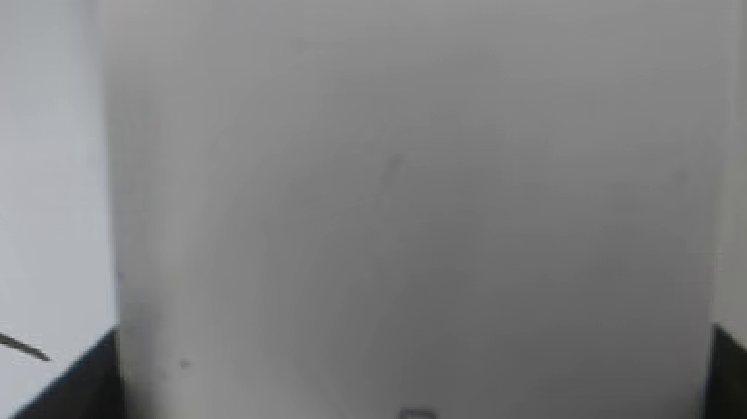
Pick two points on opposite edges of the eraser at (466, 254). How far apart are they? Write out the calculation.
Physical size ~ 5.9 cm
Opposite edges: (116, 254), (713, 254)
Size in the image = 713 - 116 = 597 px
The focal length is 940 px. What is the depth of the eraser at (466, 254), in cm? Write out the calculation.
Distance = focal length * physical size / size in the image = 940 * 5.9 / 597 = 9.3 cm
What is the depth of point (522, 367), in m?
0.096
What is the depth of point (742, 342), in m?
0.180
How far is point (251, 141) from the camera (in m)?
0.091
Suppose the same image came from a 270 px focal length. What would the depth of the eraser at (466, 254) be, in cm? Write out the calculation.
Distance = focal length * physical size / size in the image = 270 * 5.9 / 597 = 2.7 cm
